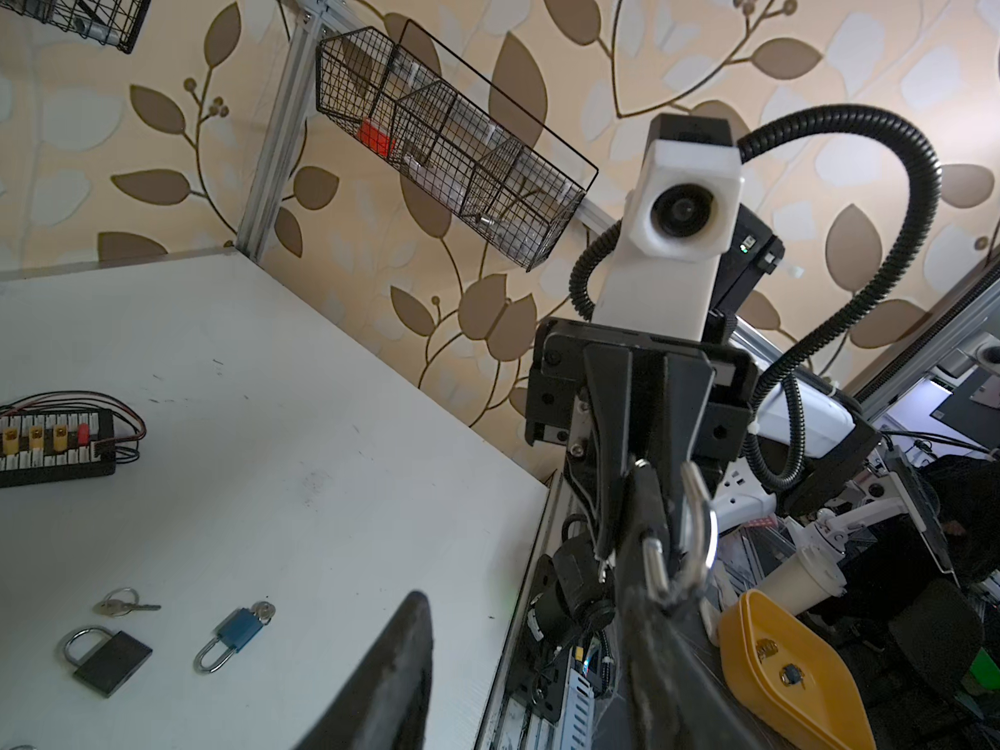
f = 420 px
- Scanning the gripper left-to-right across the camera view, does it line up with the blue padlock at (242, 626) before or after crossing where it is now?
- before
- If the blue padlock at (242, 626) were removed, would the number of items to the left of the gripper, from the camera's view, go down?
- yes
